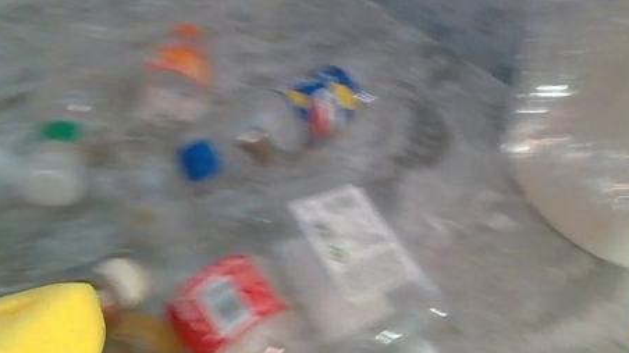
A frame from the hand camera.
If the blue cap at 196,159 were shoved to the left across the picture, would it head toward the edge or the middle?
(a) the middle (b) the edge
(b) the edge
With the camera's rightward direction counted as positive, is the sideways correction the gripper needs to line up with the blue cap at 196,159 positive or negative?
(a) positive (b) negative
(b) negative
